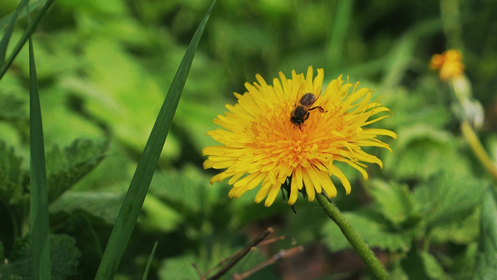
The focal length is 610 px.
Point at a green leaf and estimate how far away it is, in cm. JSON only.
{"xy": [37, 178], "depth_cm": 14.0}
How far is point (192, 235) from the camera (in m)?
0.215
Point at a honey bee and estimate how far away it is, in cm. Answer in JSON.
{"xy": [303, 106], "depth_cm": 14.9}
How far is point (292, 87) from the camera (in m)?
0.159
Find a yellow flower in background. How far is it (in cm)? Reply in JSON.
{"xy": [292, 143], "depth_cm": 14.3}
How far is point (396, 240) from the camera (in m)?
0.178
